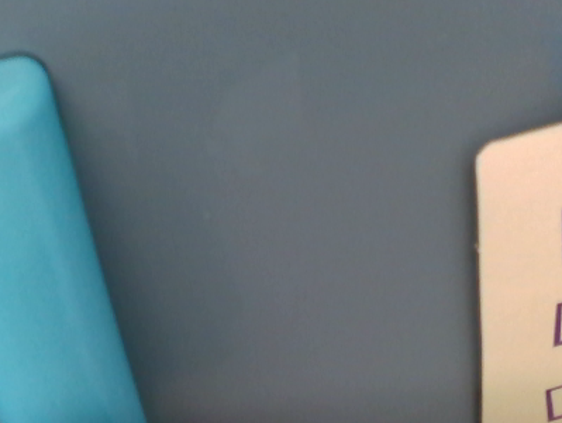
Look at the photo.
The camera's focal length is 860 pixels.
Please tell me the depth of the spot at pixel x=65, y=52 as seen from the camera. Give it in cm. 9.7 centimetres
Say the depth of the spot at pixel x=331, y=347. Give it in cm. 13.1 centimetres
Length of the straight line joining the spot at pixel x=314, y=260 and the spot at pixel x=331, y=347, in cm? 1.8 centimetres
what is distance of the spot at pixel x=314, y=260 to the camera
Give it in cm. 12.0 centimetres
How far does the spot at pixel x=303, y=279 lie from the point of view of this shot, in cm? 12.2 centimetres
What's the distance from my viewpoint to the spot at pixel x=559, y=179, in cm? 12.0 centimetres
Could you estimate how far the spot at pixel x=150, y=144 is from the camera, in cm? 10.5 centimetres
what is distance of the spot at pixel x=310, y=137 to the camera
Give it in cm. 10.9 centimetres
